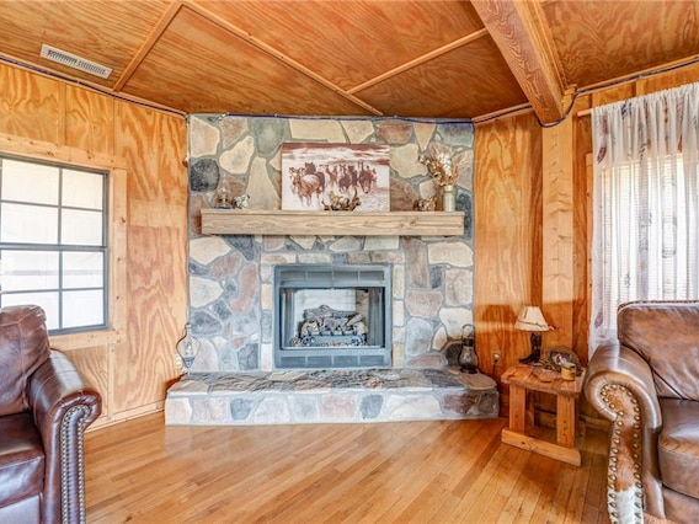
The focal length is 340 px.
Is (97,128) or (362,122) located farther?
(362,122)

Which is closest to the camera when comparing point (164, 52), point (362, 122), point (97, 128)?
point (164, 52)

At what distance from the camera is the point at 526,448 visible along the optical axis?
2.13 metres

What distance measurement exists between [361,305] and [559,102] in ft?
6.89

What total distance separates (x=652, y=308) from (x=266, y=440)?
7.77ft

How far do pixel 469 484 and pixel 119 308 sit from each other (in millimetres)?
2517

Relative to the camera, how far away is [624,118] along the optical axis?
7.44 feet

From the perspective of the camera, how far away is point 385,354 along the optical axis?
113 inches

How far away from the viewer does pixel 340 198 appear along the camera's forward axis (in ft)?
8.91

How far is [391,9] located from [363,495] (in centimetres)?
240

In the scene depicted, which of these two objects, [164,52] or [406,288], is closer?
[164,52]

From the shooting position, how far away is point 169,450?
6.56ft

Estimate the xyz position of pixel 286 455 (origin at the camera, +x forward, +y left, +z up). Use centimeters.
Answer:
(199, 38, -116)

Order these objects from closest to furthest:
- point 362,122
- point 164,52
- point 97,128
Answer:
point 164,52
point 97,128
point 362,122

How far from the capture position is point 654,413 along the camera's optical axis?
1444mm

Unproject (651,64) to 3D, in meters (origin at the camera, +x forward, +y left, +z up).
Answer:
(2.20, -1.88, 1.23)

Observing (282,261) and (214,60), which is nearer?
(214,60)

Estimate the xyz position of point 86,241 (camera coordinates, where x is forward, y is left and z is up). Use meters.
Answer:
(2.30, 1.88, 0.15)

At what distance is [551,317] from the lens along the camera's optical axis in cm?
253

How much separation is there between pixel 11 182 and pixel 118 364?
1378mm

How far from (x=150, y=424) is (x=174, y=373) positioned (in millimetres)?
420

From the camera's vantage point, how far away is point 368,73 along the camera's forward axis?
7.25 ft

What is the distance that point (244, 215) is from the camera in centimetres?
252
